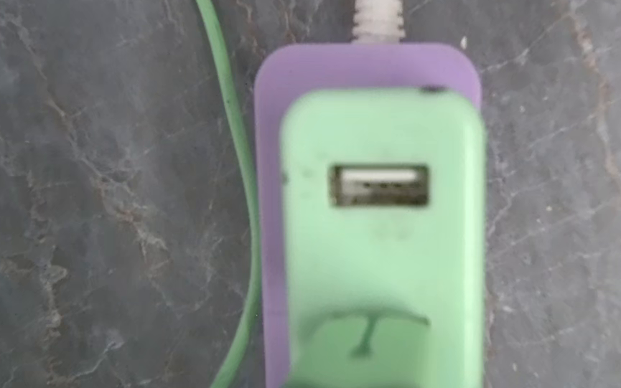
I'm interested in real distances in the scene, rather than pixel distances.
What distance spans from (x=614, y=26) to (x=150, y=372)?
163 millimetres

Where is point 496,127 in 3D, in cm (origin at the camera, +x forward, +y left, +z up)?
(12.3, -5.1, 1.7)

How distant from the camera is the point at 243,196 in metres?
0.14

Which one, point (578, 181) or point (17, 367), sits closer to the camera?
point (578, 181)

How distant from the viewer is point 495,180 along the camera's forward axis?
125 millimetres

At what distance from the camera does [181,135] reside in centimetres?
14.6

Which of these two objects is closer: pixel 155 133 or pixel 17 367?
pixel 155 133

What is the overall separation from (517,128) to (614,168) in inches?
1.13

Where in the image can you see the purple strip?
(365, 68)

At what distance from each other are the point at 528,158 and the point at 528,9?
1.45 inches

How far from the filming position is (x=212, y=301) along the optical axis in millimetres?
152

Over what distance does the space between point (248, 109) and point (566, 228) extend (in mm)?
94

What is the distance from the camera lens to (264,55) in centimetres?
13.7

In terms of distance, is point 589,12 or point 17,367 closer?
point 589,12

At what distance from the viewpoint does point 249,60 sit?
0.453 ft

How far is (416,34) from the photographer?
12.5cm

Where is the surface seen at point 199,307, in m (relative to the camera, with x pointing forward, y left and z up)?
(0.153, 0.031, -0.031)

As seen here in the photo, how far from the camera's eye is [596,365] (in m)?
0.12
